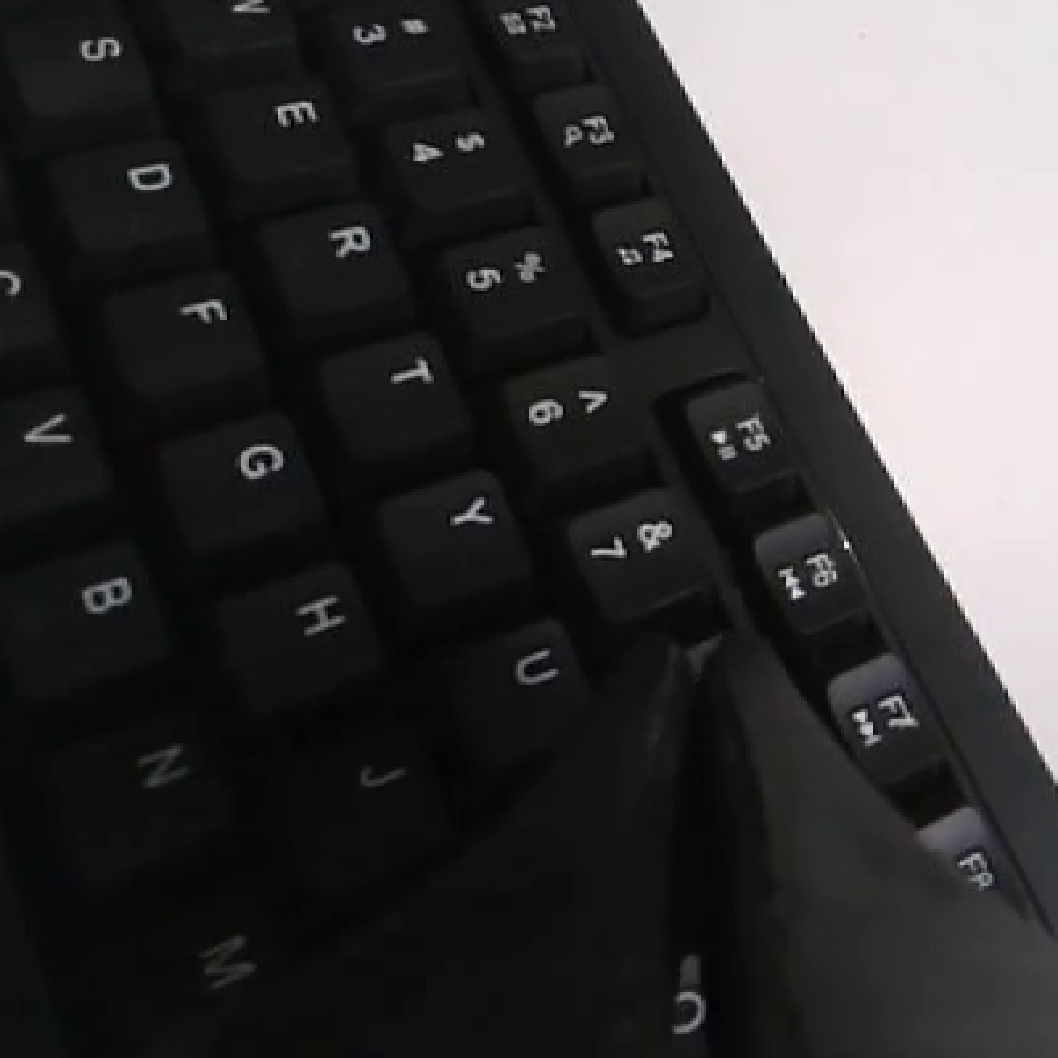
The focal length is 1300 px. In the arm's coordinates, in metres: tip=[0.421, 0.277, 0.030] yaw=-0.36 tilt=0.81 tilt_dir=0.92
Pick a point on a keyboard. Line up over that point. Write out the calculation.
Keyboard: at (329, 363)
Where the gripper would land: (625, 828)
Gap right in the picture ≈ -0.036 m
Gap up in the picture ≈ 0.051 m
Picture right, in the arm's axes = (cos(yaw), sin(yaw)) = (cos(-0.36), sin(-0.36)) = (0.936, -0.352)
Picture up, in the arm's axes = (-sin(yaw), cos(yaw)) = (0.352, 0.936)
Move = gap right × picture right + gap up × picture up = -0.036 × (0.936, -0.352) + 0.051 × (0.352, 0.936) = (-0.016, 0.060) m
Target = tip + move = (0.421, 0.277) + (-0.016, 0.060) = (0.405, 0.337) m
Distance to move = √((-0.016)² + 0.060²) = 0.062 m
Lined up before the move (within 0.02 m)? 0.062 ≥ 0.02, so no
